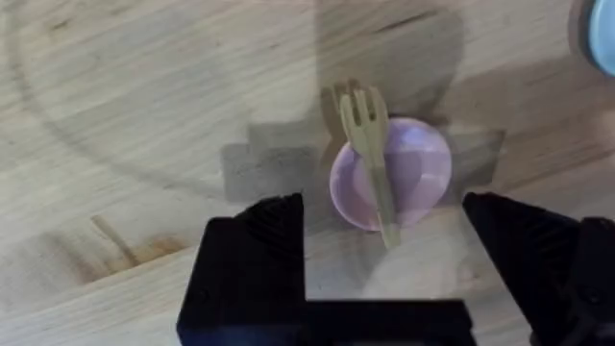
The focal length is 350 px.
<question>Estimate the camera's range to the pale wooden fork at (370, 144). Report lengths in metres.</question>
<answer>0.204 metres.</answer>
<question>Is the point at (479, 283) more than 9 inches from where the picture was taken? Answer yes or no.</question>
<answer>Yes.</answer>
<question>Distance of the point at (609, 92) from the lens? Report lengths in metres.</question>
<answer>0.227 metres.</answer>
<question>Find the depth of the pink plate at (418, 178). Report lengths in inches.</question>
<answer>9.1 inches.</answer>
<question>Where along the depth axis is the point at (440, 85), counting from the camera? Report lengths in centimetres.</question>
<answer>21.1 centimetres.</answer>
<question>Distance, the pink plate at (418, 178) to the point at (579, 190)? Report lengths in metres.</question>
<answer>0.134 metres.</answer>
